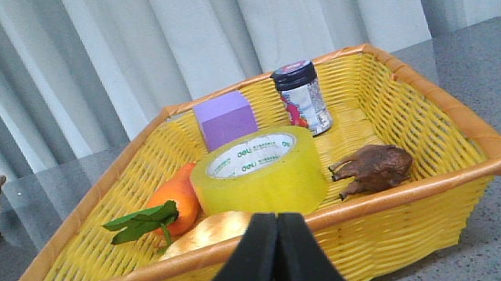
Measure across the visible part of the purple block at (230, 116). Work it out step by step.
Real span ≈ 5.8 cm
Opposite edges: (201, 128), (250, 109)
Span in pixels = √((250 − 201)² + (128 − 109)²) = 53 px
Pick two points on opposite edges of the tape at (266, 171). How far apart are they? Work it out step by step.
Real span ≈ 11.0 cm
Opposite edges: (192, 172), (320, 169)
Span in pixels = √((320 − 192)² + (172 − 169)²) = 128 px
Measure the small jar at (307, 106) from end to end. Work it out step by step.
Real span ≈ 8.1 cm
Opposite edges: (289, 64), (319, 133)
Span in pixels = √((319 − 289)² + (133 − 64)²) = 75 px
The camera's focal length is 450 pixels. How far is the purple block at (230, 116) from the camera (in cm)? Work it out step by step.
Depth = focal length × real span ÷ span in pixels = 450 × 5.8 ÷ 53 = 49.2 cm
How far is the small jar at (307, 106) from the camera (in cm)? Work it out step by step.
Depth = focal length × real span ÷ span in pixels = 450 × 8.1 ÷ 75 = 48.6 cm
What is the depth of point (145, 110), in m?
0.767
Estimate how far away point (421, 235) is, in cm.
24.3
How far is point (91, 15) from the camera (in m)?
0.686
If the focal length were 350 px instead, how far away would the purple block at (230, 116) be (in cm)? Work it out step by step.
Depth = focal length × real span ÷ span in pixels = 350 × 5.8 ÷ 53 = 38.3 cm
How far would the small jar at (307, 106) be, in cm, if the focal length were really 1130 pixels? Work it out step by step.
Depth = focal length × real span ÷ span in pixels = 1130 × 8.1 ÷ 75 = 122.0 cm
